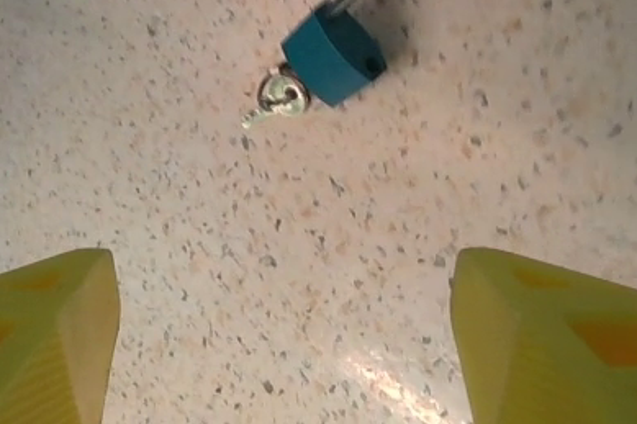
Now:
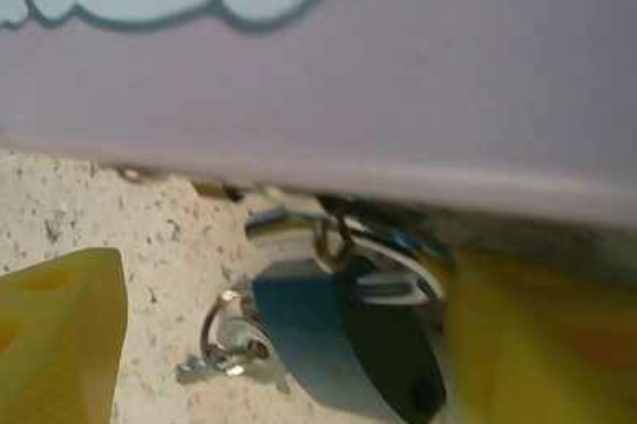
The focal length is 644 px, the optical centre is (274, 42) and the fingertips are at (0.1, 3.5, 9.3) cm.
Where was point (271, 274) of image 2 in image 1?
[289, 36]
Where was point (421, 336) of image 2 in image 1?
[364, 32]
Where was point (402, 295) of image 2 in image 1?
out of view
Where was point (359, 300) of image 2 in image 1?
[329, 15]
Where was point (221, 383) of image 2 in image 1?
[274, 121]
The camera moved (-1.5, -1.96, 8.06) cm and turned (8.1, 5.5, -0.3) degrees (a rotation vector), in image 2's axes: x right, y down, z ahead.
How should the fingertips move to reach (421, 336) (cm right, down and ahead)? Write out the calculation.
Same point in image 1: (364, 32)
Lens distortion: small
With the camera's turn undone = (364, 32) rotated by (-8.1, -5.5, 0.3) degrees = (302, 124)
Disparity in y = 124 - 336 = -212 px
Pixels from centre = 124 - 42 = 82 px
Depth = (focal length * move down - pixels from centre * move ahead) / disparity = (644 * (-1.96) - 82 * 8.06) / (-212) = (-1262.24 - 660.92) / (-212) = -1923.16 / (-212) = 9.1 cm
Right of the camera = (x - centre x) * depth / focal length = (421 - 274) * 9.1 / 644 = 2.1 cm
Down from the camera = (y - centre y) * depth / focal length = (336 - 42) * 9.1 / 644 = 4.2 cm
From the fingertips = (right, down, depth) - fingertips = (2.1, 4.2, 9.1) - (0.1, 3.5, 9.3) = (2.0, 0.7, -0.2) cm
Between the fingers? yes
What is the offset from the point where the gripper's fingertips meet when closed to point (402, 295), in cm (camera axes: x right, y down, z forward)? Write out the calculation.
Same point in image 1: out of view, so can't triangulate
Depth by eye ≈ 9.1 cm
Right of the camera = (x - centre x) * depth / focal length = (402 - 274) * 9.1 / 644 = 1.8 cm
Down from the camera = (y - centre y) * depth / focal length = (295 - 42) * 9.1 / 644 = 3.6 cm
From the fingertips = (right, down, depth) - fingertips = (1.8, 3.6, 9.1) - (0.1, 3.5, 9.3) = (1.7, 0.1, -0.2) cm
Between the fingers? yes
